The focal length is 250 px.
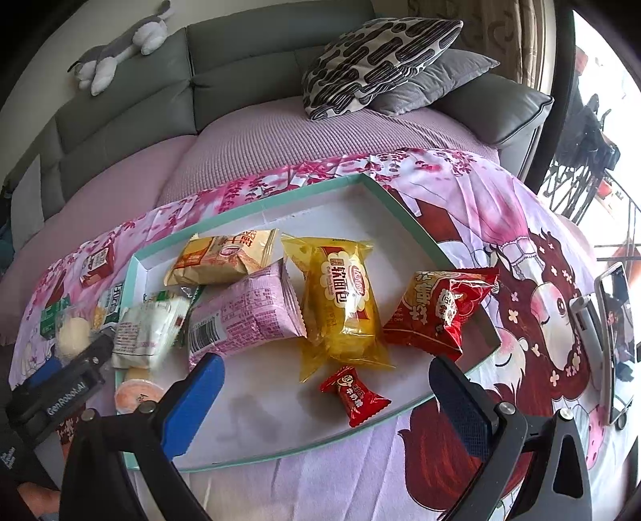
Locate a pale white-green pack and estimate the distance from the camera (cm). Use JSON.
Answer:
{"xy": [148, 332], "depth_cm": 15.0}

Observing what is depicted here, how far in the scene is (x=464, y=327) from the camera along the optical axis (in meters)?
0.17

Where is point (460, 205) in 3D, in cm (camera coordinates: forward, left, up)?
(27.0, -17.3, 9.9)

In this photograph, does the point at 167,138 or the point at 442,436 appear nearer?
the point at 442,436

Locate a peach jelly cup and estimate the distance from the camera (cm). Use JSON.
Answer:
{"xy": [136, 395], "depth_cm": 13.0}

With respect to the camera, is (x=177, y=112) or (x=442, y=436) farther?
(x=177, y=112)

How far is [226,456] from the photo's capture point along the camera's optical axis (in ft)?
0.44

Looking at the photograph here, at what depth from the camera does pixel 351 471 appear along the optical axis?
0.417 feet

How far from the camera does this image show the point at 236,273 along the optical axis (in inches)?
7.50

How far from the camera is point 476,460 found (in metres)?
0.12

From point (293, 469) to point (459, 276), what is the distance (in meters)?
0.17

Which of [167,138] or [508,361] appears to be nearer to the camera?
[508,361]

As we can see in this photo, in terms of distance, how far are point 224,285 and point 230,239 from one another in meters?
0.04

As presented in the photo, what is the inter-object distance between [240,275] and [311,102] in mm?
465

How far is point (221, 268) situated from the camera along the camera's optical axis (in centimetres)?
19.2

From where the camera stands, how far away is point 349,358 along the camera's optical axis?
153 mm

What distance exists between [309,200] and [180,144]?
0.72 meters

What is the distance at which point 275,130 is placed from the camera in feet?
1.43

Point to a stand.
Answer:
(589, 339)

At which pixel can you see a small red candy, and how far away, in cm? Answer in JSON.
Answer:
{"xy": [352, 395], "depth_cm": 14.3}

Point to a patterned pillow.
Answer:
(380, 51)

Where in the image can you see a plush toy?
[120, 47]

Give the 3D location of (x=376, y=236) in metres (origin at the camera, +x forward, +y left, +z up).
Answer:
(0.241, -0.052, 0.047)
